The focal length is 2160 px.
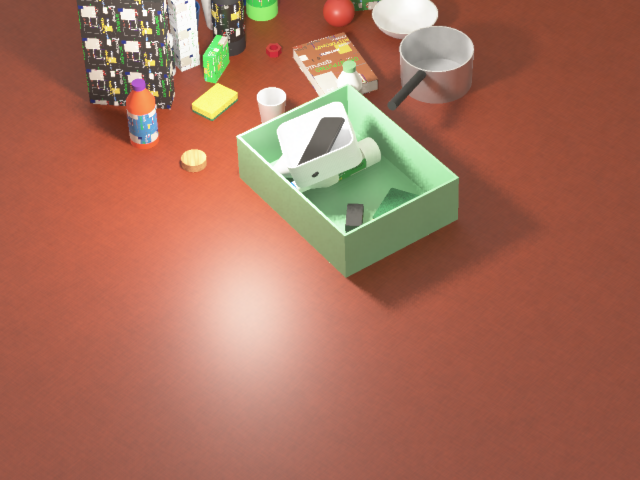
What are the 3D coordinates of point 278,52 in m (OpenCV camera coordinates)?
(-0.098, -0.441, 5.092)

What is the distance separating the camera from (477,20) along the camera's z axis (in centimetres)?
517.9

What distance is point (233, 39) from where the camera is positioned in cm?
507.4

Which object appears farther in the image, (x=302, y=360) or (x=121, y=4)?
(x=121, y=4)

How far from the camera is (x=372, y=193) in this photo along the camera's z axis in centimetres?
473.5

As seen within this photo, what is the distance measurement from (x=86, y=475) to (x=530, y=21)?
1691 mm

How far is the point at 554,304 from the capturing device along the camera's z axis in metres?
4.47

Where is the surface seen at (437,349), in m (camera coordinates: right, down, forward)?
(0.239, 0.222, 4.390)

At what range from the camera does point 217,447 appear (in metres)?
4.21

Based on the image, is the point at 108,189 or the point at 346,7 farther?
the point at 346,7

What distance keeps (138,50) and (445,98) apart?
70.8 centimetres

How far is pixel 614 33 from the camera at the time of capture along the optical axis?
16.821ft

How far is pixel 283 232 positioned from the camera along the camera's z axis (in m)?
4.66

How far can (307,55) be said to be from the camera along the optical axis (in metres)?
5.05

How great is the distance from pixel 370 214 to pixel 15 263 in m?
0.77

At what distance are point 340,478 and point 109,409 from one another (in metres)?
0.50
